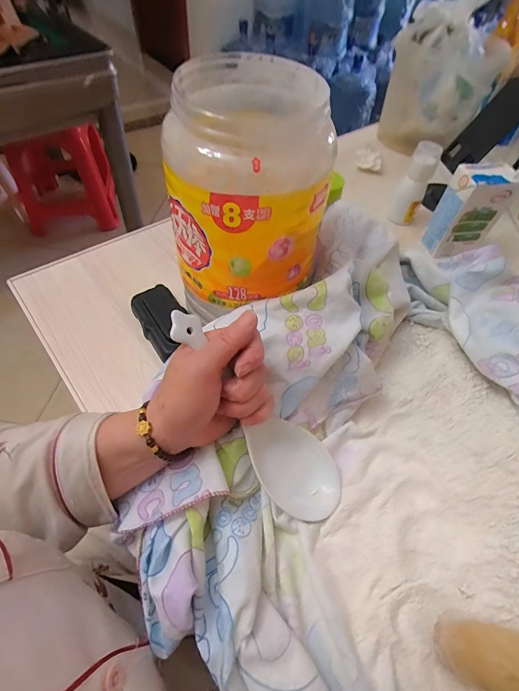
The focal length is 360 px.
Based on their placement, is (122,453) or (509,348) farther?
(509,348)

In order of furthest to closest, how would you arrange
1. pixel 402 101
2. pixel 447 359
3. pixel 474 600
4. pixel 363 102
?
1. pixel 363 102
2. pixel 402 101
3. pixel 447 359
4. pixel 474 600

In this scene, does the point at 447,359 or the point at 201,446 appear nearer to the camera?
the point at 201,446

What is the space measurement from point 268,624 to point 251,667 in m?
0.025

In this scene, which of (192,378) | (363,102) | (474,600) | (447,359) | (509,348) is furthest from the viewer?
(363,102)

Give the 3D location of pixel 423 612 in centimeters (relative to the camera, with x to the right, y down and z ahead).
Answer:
(12.6, 20.5, 27.8)

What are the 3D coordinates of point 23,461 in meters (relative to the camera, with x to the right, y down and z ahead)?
(-0.178, 0.088, 0.275)

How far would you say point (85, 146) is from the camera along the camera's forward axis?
1679 mm

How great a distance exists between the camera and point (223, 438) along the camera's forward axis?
1.009ft

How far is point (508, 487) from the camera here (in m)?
0.300

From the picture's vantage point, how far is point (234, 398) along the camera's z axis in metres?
0.273

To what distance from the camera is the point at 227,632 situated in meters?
0.237

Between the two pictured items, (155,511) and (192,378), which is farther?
(155,511)

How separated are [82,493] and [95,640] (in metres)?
0.096

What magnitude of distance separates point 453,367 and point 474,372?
0.020 meters

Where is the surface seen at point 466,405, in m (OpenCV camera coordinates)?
(0.201, 0.058, 0.351)

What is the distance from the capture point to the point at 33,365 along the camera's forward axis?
4.510 feet

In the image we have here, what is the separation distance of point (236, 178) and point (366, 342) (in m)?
0.197

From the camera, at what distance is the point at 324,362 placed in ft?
1.027

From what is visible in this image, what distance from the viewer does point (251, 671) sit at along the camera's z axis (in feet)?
0.770

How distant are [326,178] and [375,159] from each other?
38.4cm

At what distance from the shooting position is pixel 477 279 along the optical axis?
389 mm

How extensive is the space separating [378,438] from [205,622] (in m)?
0.214
